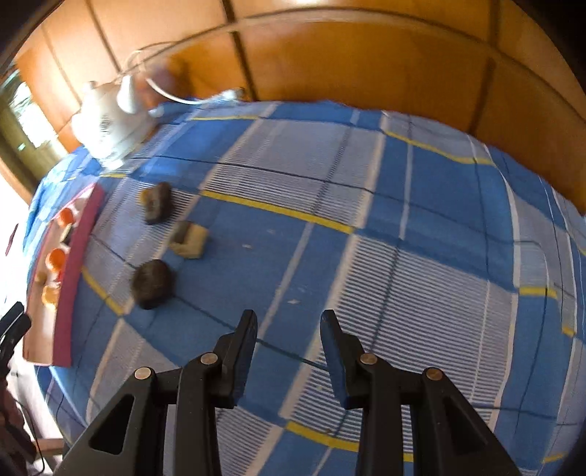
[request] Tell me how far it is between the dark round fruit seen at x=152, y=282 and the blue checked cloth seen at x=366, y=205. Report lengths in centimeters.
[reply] 19.4
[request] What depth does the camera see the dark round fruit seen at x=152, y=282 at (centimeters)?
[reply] 16.1
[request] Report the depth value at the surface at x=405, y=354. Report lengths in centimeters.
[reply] 12.8
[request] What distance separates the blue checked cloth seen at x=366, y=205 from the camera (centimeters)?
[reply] 18.7
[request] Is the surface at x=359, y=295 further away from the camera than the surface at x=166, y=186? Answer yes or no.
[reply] no
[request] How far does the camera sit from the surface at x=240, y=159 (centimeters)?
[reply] 24.4
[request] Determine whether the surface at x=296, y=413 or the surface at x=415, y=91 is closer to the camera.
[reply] surface at x=296, y=413
